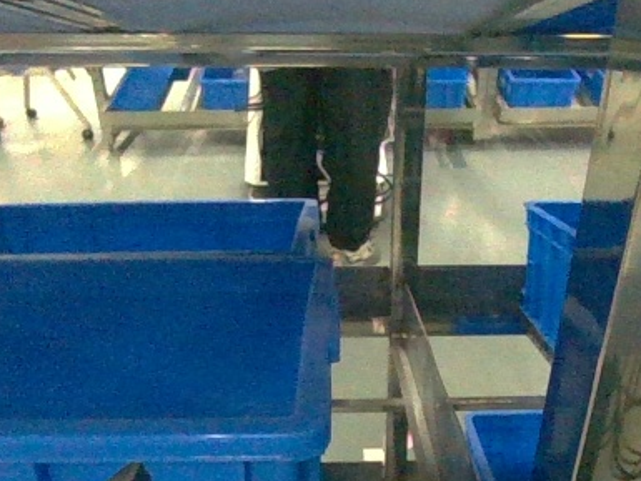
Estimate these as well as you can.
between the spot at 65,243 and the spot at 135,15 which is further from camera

The spot at 65,243.

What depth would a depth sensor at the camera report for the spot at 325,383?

Approximately 14.0 inches.

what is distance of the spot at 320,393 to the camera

Approximately 13.5 inches.

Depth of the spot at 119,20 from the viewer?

Approximately 15.6 inches.

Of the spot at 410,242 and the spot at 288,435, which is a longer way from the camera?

The spot at 410,242.

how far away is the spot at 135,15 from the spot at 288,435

Approximately 8.8 inches.

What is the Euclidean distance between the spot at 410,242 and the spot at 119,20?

Approximately 25.9 inches.

